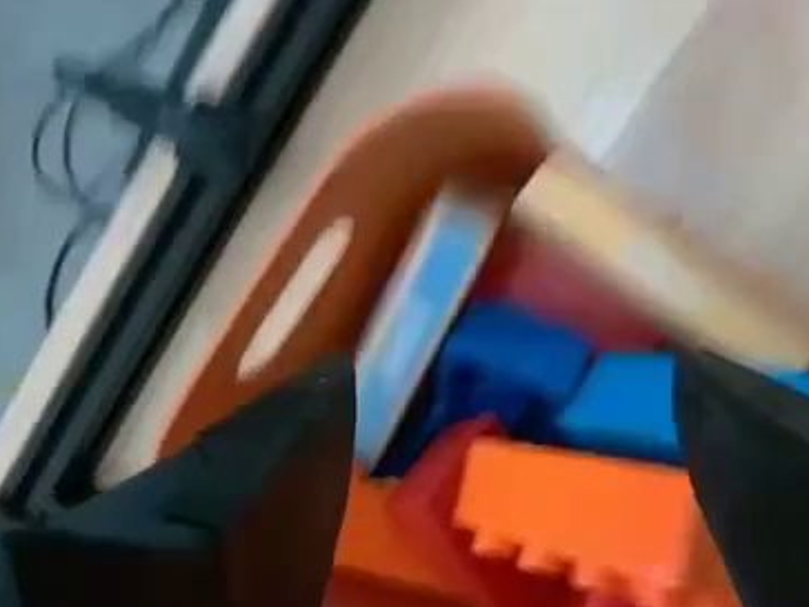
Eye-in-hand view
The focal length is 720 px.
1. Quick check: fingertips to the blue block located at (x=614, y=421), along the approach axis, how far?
Something like 1.7 inches.
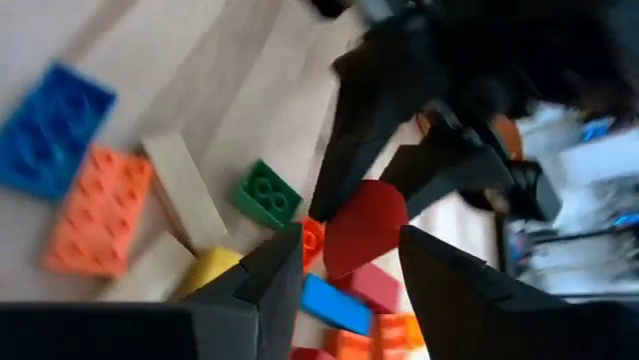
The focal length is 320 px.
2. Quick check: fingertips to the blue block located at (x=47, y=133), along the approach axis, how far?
Something like 2.2 inches.
